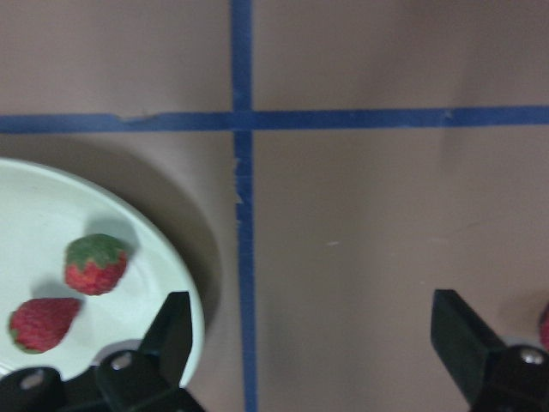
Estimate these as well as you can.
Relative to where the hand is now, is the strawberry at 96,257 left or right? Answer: left
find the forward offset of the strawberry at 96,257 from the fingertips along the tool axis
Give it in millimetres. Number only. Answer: 41
